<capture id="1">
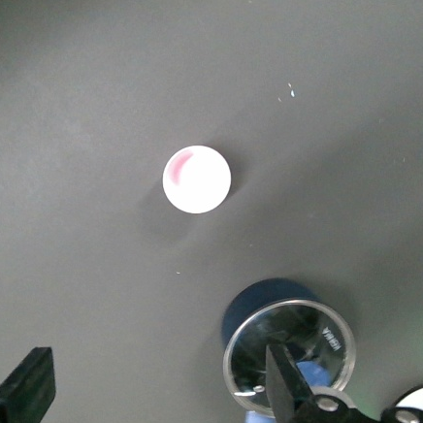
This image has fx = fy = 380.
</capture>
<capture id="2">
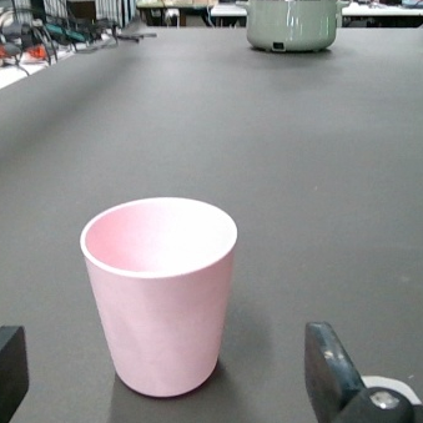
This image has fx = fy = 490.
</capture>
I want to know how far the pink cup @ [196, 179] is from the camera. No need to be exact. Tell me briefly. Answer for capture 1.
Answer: Along the camera's viewing axis, the pink cup @ [196, 179] is 43 centimeters out.
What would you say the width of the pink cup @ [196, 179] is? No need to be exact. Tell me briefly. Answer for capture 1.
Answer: The pink cup @ [196, 179] is approximately 8 centimeters in width.
